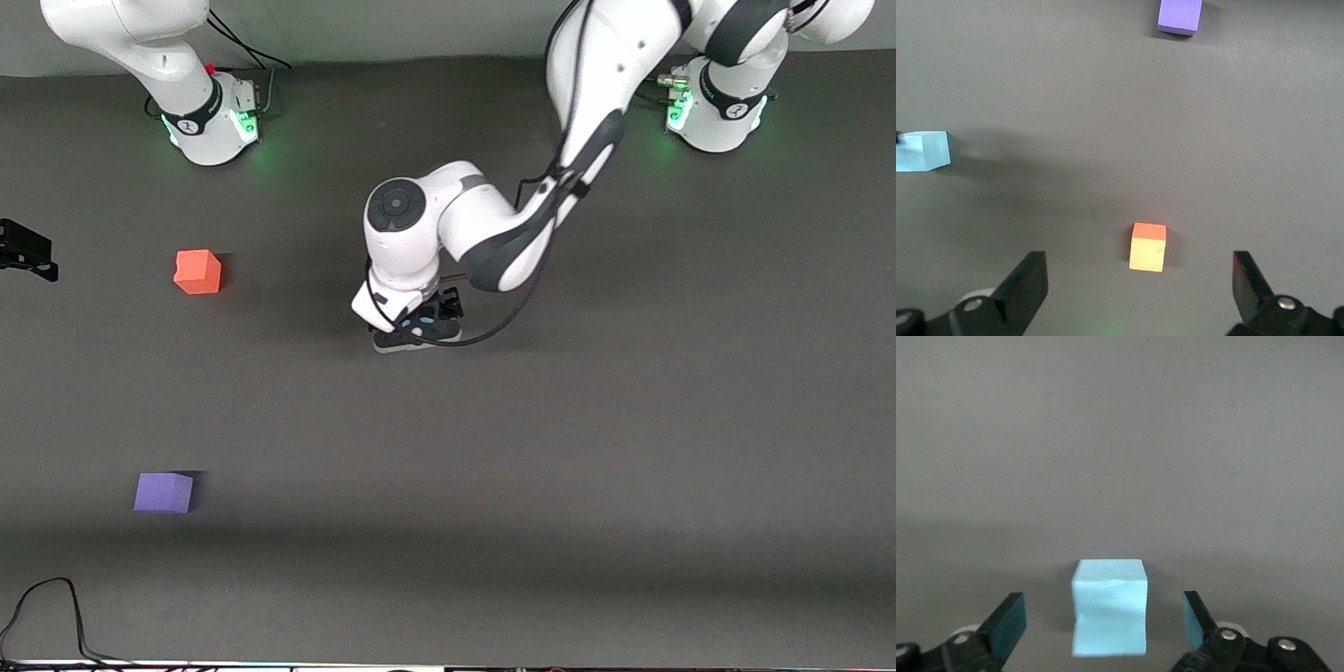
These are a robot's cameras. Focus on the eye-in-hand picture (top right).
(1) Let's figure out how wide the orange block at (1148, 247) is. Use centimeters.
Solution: ~6.2 centimeters
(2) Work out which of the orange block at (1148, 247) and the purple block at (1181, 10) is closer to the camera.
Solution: the purple block
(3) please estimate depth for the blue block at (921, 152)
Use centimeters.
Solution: ~53.4 centimeters
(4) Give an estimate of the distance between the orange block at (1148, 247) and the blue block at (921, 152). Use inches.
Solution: ~16.5 inches
